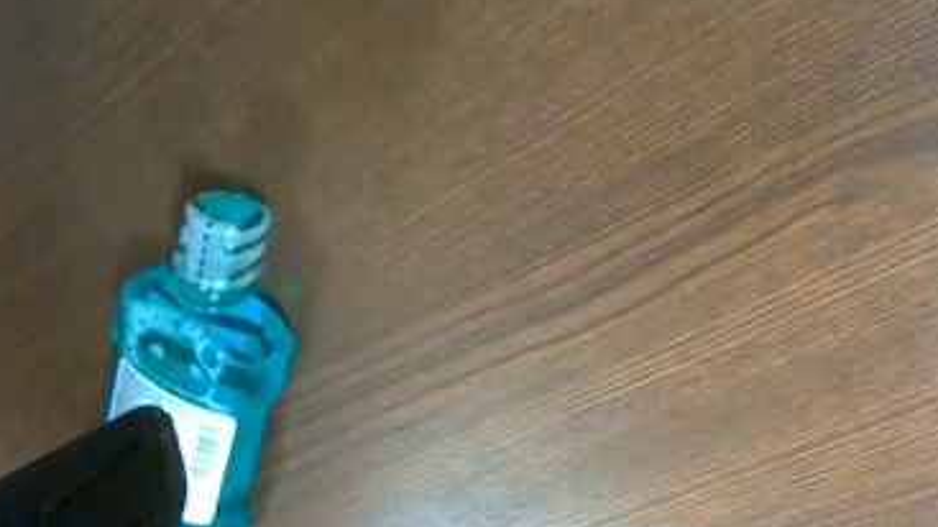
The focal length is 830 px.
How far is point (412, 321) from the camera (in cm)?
32.9
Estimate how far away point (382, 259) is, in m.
0.327
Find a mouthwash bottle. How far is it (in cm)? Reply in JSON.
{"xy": [205, 341], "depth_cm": 31.9}
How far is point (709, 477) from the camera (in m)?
0.305
